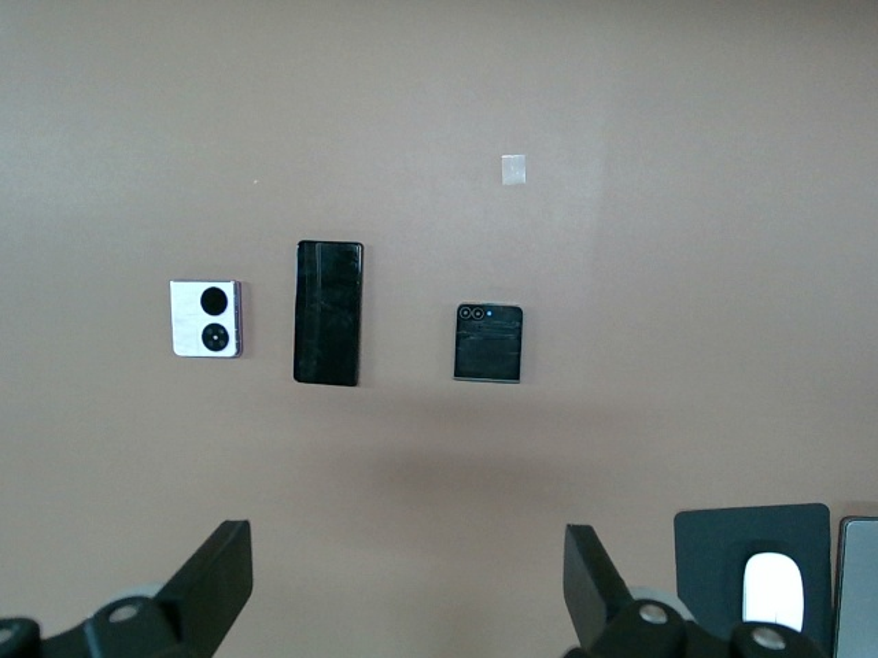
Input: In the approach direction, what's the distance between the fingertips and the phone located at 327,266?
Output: 419 millimetres
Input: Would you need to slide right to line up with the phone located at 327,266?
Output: no
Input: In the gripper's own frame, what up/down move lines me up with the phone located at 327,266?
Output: up 100 millimetres
